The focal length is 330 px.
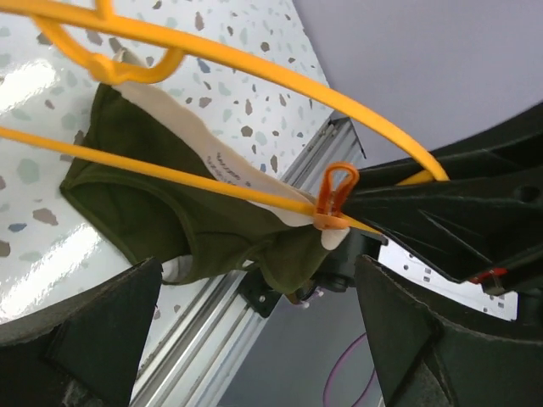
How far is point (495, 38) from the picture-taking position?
43.3 cm

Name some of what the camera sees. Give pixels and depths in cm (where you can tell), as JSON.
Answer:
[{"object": "small orange plastic clip", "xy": [333, 197], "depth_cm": 17.8}, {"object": "olive green underwear", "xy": [153, 203], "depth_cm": 34.6}, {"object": "thin orange plastic hanger", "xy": [254, 72]}]

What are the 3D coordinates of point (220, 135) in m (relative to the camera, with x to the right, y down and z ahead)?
(-0.073, -0.092, 0.427)

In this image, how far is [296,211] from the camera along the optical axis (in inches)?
7.55

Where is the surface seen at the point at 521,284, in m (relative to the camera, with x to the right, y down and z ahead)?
(0.125, 0.040, 0.168)

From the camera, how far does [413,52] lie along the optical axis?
0.499 meters

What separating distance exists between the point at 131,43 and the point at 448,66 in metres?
0.432

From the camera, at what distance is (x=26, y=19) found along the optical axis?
279 mm

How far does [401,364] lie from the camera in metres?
0.097

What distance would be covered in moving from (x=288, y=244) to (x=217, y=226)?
0.095 metres

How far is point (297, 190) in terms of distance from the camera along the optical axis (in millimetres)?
195

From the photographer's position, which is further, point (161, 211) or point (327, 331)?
point (327, 331)

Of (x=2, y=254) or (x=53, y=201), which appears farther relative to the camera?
(x=53, y=201)

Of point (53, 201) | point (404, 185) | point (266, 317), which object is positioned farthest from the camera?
point (266, 317)

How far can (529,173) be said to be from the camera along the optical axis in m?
0.143

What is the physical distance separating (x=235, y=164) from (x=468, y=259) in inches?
5.65

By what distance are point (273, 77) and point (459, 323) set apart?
0.102 m

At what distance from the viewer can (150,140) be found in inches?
12.72
